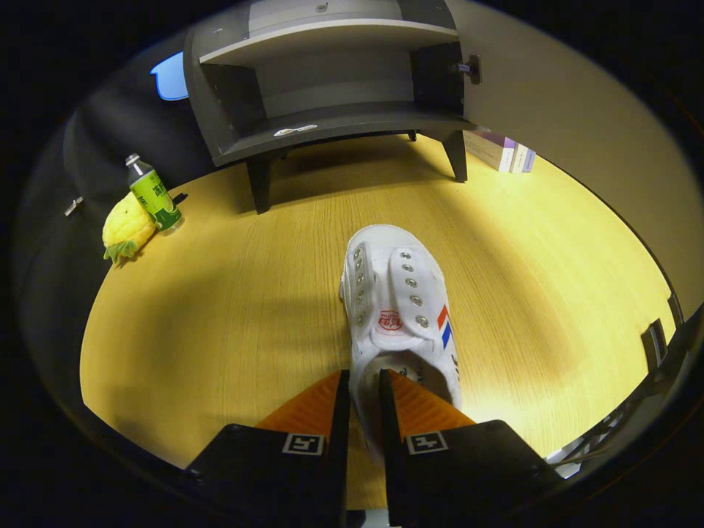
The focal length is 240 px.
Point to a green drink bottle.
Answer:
[154,193]

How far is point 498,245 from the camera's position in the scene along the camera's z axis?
0.787 feet

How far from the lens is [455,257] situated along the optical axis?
0.776 ft

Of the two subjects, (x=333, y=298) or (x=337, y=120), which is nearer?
(x=333, y=298)

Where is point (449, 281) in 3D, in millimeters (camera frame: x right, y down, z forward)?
(94, 19, 218)

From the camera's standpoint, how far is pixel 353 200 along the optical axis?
318 mm

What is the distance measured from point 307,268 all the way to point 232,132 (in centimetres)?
24.7

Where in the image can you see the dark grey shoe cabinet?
[331,81]

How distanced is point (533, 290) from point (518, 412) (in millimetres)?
143

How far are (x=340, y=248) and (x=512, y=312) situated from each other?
0.636ft

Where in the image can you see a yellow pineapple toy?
(127,229)

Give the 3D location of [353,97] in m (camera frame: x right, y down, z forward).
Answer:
(-0.003, -0.411, 0.398)

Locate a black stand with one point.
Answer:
(657,345)

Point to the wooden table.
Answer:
(220, 322)

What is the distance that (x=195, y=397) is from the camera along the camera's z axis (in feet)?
0.540

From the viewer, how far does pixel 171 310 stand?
0.772 ft

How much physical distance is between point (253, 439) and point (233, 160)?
0.976 ft

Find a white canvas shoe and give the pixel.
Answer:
(397, 301)

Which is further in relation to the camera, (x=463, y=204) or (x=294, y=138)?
(x=463, y=204)

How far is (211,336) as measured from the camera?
209mm

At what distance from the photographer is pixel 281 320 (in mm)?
213

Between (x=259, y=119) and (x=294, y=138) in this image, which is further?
(x=259, y=119)

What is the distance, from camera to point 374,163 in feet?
1.273
